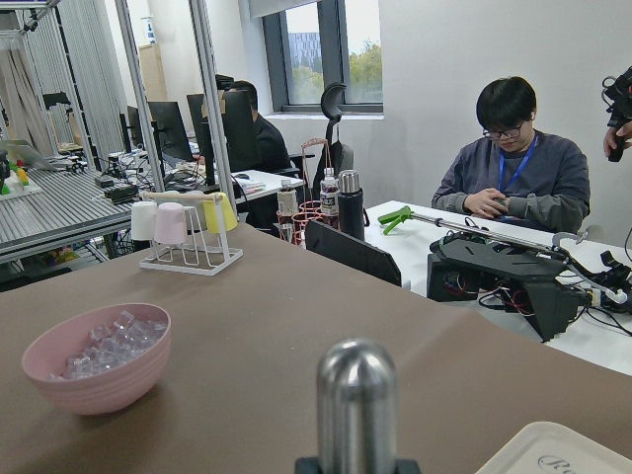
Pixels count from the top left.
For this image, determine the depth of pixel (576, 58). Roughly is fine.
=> It's about 2.16 metres away.
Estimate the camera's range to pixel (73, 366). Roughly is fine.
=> Maybe 0.69 metres.
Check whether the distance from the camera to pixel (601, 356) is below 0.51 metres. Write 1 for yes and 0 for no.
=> 0
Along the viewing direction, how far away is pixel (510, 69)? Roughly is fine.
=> About 2.43 metres.
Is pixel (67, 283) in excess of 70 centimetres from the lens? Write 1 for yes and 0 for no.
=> 1
